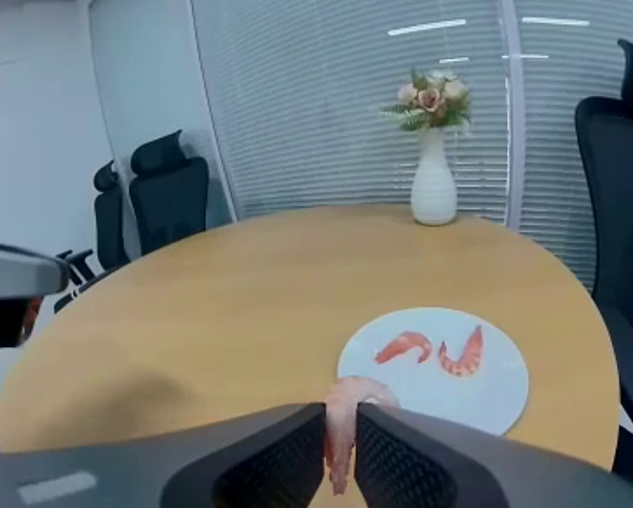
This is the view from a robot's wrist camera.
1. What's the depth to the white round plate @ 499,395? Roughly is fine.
6 in
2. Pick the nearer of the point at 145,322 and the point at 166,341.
The point at 166,341
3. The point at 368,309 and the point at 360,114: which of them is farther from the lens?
The point at 360,114
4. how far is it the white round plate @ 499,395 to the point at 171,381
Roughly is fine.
12 in
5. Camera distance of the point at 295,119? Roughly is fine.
33 in
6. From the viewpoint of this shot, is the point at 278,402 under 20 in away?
Yep
